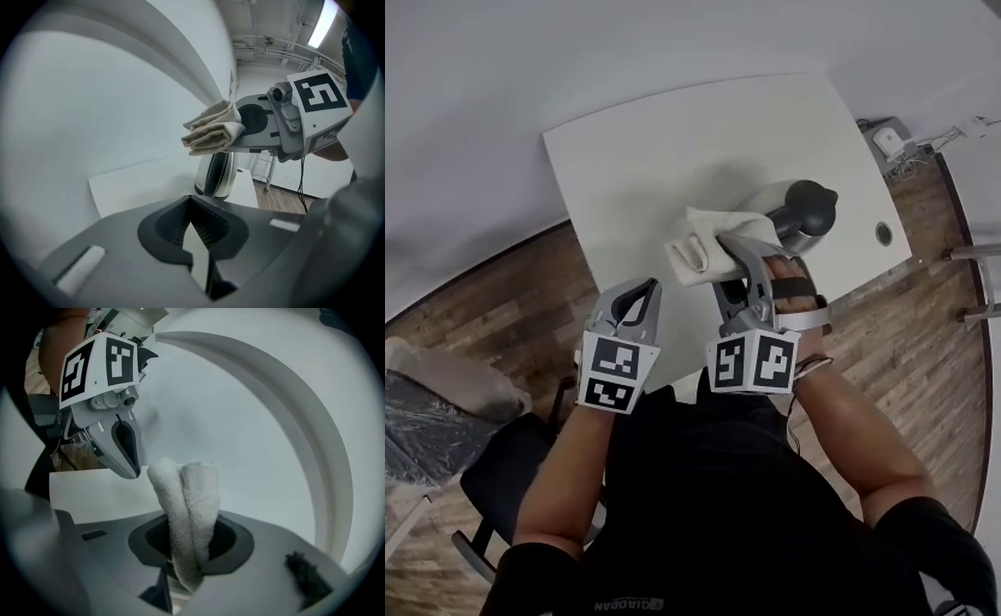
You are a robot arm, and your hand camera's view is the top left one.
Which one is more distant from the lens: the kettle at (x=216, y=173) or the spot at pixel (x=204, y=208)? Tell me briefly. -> The kettle at (x=216, y=173).
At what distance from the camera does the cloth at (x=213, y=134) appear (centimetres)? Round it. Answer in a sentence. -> The camera is 11 cm from the cloth at (x=213, y=134).
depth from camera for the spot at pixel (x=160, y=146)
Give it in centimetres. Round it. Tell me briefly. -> Looks like 57 cm.
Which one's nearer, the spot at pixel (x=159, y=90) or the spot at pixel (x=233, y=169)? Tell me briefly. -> Looks like the spot at pixel (x=233, y=169).
